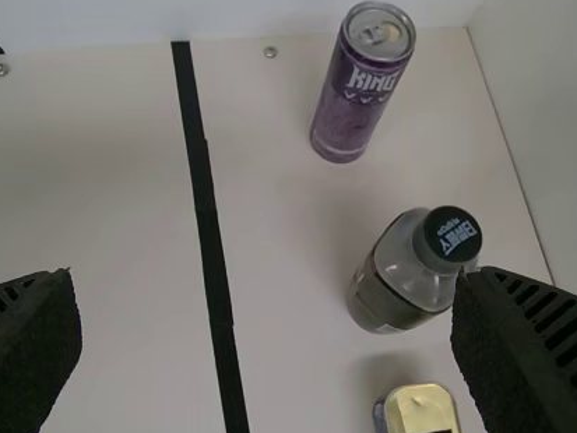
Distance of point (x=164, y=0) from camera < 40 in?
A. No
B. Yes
B.
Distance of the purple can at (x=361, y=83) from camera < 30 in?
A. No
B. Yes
B.
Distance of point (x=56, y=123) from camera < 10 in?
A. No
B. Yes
A.
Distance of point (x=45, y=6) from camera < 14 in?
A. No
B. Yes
A.
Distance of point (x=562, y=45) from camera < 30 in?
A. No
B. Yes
B.
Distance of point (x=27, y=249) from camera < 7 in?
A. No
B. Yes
A.
